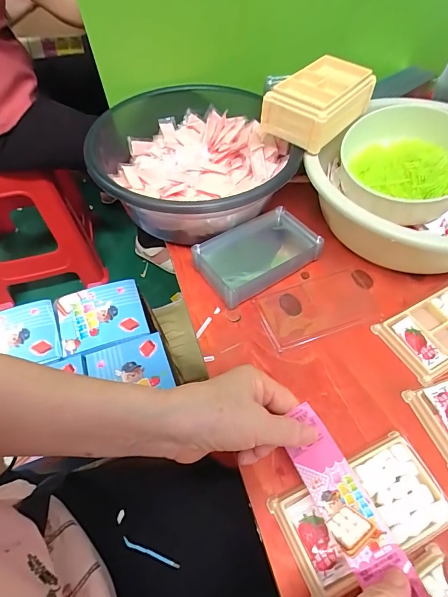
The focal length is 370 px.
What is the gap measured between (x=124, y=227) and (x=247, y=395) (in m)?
1.305

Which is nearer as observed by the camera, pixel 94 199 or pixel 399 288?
pixel 399 288

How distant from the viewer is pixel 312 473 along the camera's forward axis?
0.961 feet

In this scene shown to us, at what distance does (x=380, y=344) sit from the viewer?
1.314 ft

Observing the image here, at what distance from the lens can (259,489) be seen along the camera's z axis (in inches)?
12.58

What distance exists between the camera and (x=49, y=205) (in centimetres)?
103.4

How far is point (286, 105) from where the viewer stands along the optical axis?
16.59 inches

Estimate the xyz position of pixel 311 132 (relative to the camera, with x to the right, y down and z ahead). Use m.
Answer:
(0.101, -0.192, 0.425)

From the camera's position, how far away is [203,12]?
42.1 centimetres

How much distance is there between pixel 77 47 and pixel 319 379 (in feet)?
4.009

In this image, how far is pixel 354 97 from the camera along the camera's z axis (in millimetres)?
448

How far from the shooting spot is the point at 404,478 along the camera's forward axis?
1.043ft

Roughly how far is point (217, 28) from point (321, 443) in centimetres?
49.9

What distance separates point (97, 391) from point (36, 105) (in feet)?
2.762

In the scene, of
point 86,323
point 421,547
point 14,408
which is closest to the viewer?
point 14,408

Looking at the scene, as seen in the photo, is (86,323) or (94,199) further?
(94,199)

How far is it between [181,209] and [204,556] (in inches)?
16.16

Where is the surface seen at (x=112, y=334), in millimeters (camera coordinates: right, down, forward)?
(-221, 71, 729)

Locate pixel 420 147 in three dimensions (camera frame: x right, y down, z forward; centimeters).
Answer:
(26.8, -20.7, 50.3)

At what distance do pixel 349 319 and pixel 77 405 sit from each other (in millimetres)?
296

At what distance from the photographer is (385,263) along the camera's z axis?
1.475 ft

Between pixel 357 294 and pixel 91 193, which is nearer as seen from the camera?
pixel 357 294

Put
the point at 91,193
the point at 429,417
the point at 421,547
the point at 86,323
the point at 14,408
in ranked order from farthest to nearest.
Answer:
the point at 91,193 > the point at 86,323 > the point at 429,417 > the point at 421,547 > the point at 14,408
